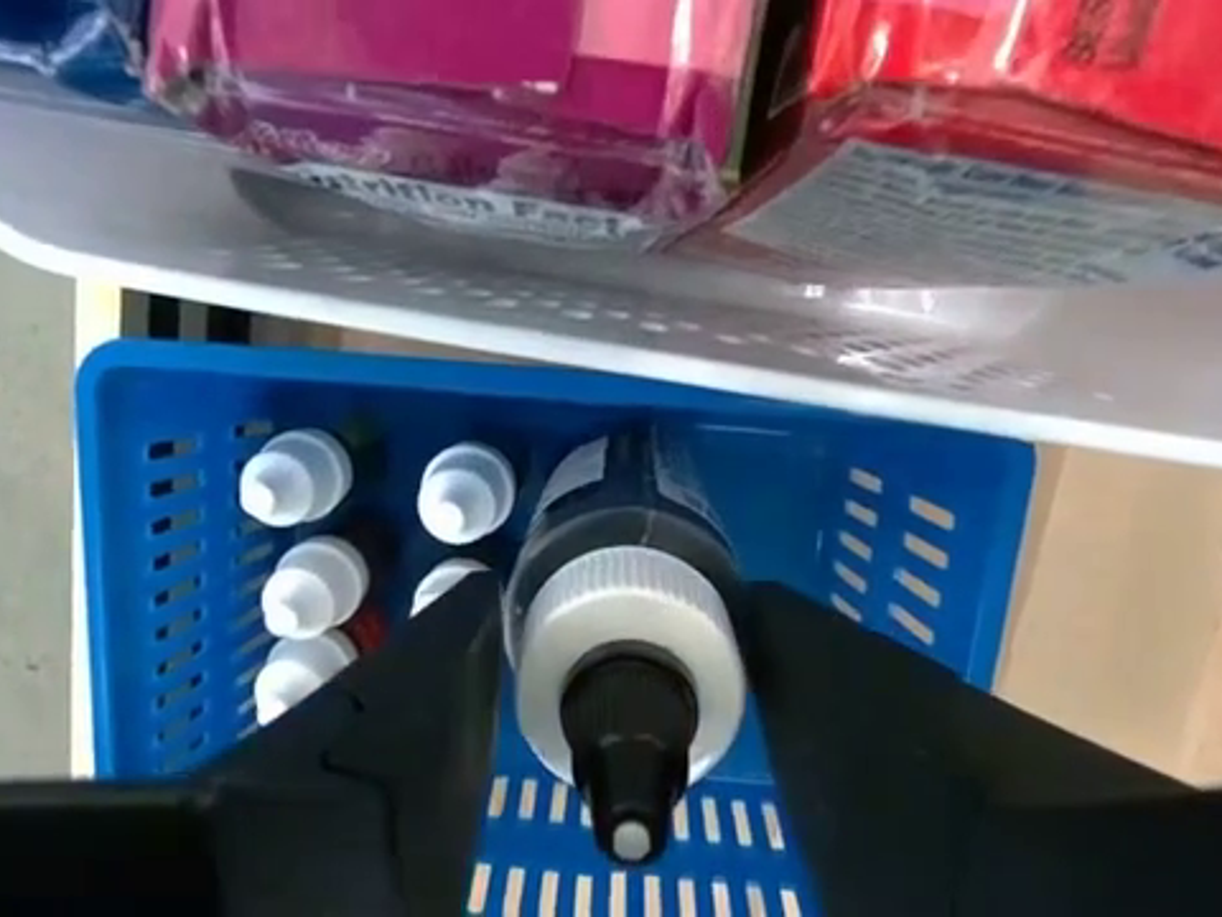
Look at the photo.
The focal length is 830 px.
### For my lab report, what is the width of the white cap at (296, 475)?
I'd say 0.8 inches.

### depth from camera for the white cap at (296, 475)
That's 5.9 inches.

